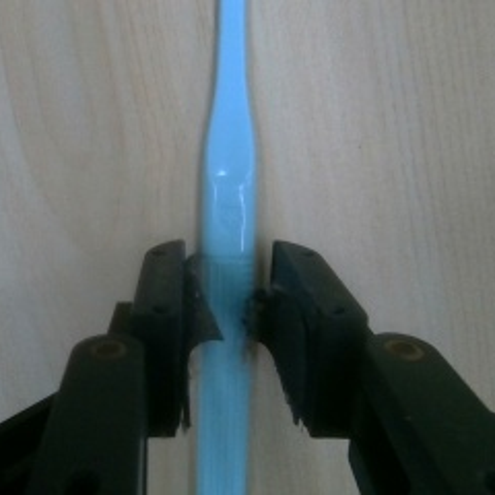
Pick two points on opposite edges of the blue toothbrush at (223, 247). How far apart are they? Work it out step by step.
Physical span ≈ 1.2 cm
Endpoints: (201, 247), (254, 248)
Span in the image = √((254 − 201)² + (248 − 247)²) = 53 px
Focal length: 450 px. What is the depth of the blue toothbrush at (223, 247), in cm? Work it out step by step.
Depth = focal length × physical span / span in the image = 450 × 1.2 / 53 = 10.2 cm
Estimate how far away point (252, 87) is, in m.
0.11
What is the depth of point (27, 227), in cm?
11.2
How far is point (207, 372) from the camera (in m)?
0.10
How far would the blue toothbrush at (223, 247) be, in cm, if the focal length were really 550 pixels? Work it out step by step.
Depth = focal length × physical span / span in the image = 550 × 1.2 / 53 = 12.5 cm
